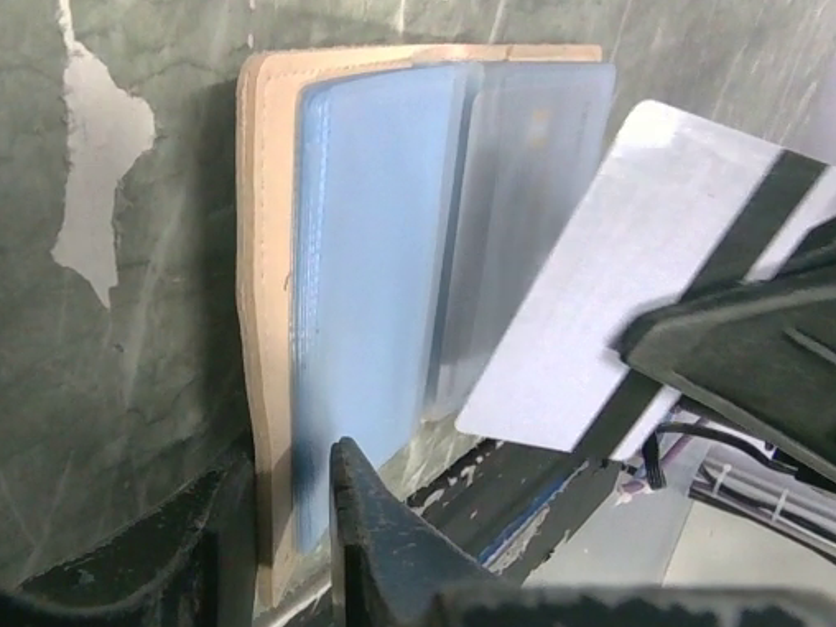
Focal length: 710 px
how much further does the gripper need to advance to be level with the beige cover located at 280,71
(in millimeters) Approximately 24 millimeters.
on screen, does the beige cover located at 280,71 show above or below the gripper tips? Above.
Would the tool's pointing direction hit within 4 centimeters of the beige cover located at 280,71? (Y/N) N
